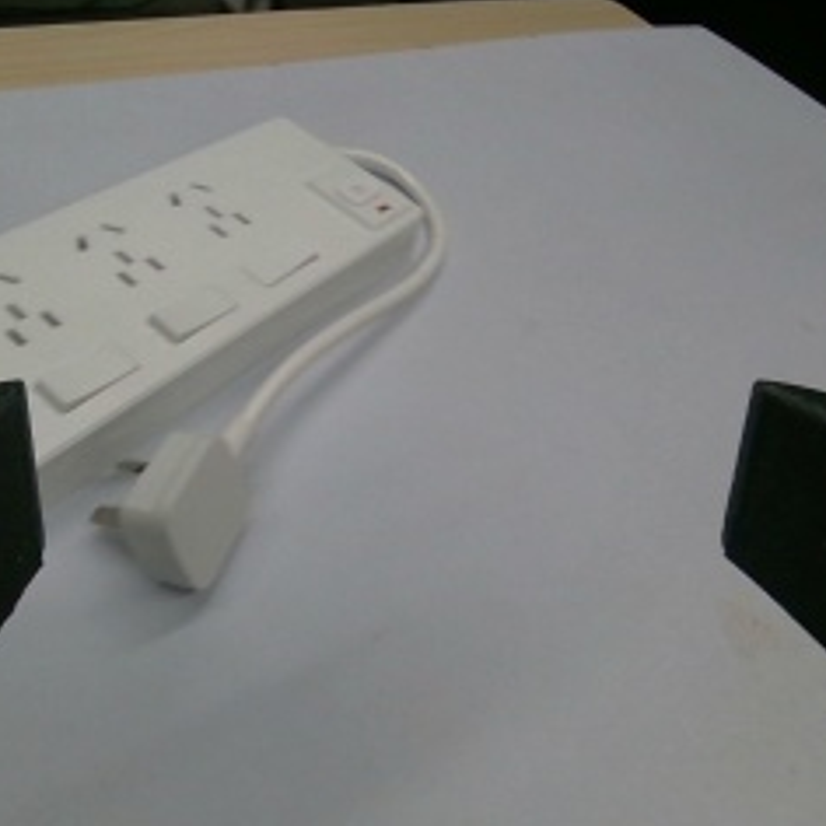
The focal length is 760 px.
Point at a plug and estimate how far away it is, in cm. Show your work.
Pixel: (176, 519)
Opposite edges: (143, 568), (218, 437)
Span in the image = sqrt((218 - 143)^2 + (568 - 437)^2) = 151 px
Actual span: about 4.1 cm
Distance = focal length * actual span / span in the image = 760 * 4.1 / 151 = 20.6 cm
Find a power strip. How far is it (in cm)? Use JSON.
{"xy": [134, 295], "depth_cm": 25.7}
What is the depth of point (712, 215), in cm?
41.9
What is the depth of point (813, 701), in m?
0.24
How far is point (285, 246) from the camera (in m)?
0.29
